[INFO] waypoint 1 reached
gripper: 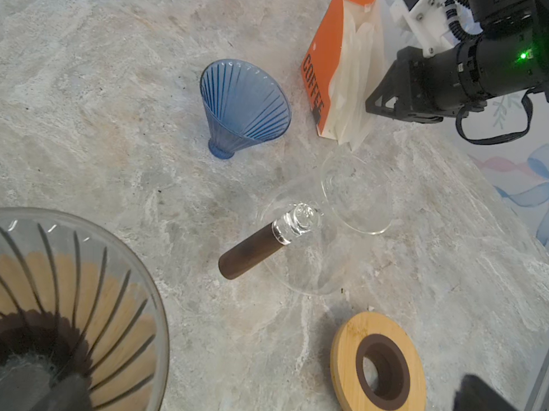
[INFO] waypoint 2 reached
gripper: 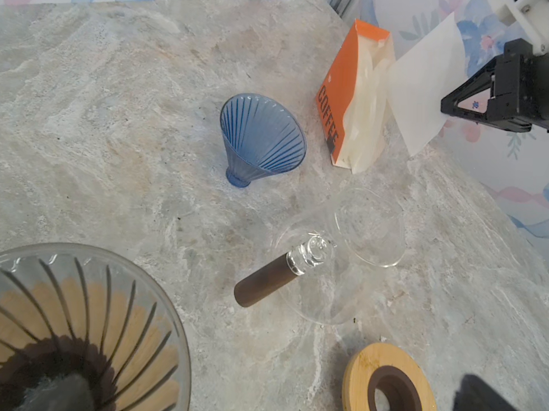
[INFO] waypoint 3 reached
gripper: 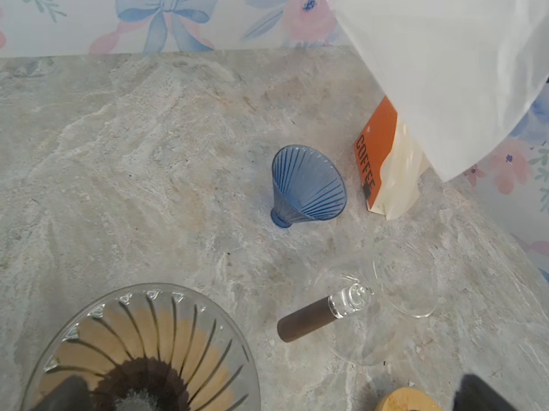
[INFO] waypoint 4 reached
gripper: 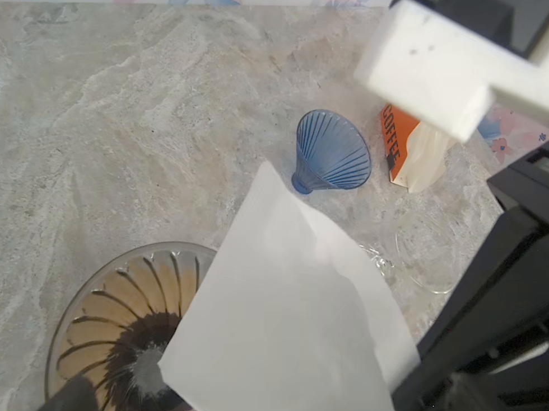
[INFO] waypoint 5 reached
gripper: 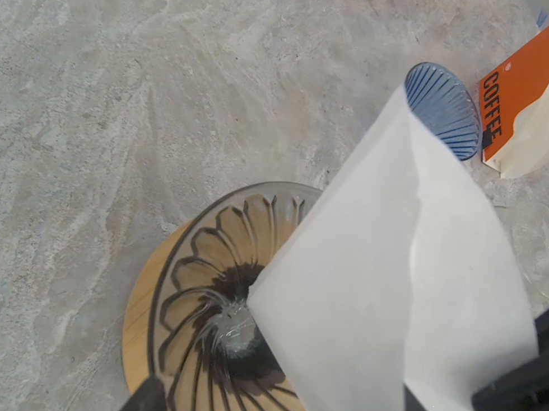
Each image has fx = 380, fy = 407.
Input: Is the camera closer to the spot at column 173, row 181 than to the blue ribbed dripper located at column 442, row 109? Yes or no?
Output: Yes.
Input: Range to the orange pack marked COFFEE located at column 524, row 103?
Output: I'd say 428 millimeters.
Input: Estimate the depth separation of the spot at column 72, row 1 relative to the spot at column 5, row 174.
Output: The spot at column 72, row 1 is 50 millimeters farther back.
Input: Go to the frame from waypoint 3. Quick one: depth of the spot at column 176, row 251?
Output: Somewhere near 407 millimeters.
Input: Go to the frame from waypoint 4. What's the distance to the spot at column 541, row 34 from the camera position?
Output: About 76 millimeters.
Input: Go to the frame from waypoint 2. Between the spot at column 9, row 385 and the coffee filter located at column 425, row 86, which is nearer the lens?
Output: It looks like the spot at column 9, row 385 is nearer.
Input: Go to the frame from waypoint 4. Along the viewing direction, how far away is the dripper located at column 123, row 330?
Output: Depth: 221 millimeters.
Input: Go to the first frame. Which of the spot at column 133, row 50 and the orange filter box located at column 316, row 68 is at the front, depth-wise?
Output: The spot at column 133, row 50, I think.
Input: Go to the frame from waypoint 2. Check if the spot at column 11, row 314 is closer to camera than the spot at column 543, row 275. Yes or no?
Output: Yes.
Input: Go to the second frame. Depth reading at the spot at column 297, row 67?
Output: That's 593 millimeters.
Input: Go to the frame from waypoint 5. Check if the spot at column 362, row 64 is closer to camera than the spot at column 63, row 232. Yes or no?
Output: No.
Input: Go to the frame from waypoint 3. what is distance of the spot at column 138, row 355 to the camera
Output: Estimated at 234 millimeters.
